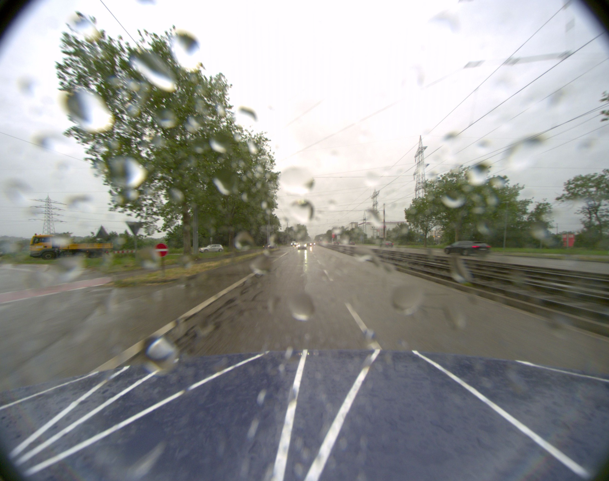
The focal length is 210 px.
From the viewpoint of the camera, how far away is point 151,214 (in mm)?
17096

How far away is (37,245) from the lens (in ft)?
79.6

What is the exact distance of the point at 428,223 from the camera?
152ft

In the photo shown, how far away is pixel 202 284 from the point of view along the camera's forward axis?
9069 mm

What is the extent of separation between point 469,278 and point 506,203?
3226 cm

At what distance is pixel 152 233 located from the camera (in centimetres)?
1655

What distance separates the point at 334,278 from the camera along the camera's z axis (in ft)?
30.4

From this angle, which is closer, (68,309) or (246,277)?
(68,309)

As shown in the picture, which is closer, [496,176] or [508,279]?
[508,279]

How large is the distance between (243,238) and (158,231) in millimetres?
43563

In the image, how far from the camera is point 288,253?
2868 cm

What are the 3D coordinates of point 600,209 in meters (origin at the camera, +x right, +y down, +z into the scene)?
(51.40, -5.74, 37.28)

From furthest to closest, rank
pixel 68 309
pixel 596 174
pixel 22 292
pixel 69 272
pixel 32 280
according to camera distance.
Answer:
pixel 596 174, pixel 69 272, pixel 32 280, pixel 22 292, pixel 68 309

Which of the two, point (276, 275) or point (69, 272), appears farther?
point (69, 272)

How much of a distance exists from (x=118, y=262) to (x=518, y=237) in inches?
2620

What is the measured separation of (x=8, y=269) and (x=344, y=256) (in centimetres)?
2638

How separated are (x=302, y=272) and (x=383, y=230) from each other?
63.5m

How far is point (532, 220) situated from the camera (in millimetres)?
44449

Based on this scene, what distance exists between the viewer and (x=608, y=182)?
39703 mm

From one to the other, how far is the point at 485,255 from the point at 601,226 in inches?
1629

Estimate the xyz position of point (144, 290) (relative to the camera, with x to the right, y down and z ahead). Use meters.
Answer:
(-5.90, 1.73, 7.83)

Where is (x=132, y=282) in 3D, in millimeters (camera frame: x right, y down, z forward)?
(-7021, 1618, 8680)

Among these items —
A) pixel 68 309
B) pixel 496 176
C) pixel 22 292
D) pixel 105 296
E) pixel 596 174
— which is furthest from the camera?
pixel 596 174
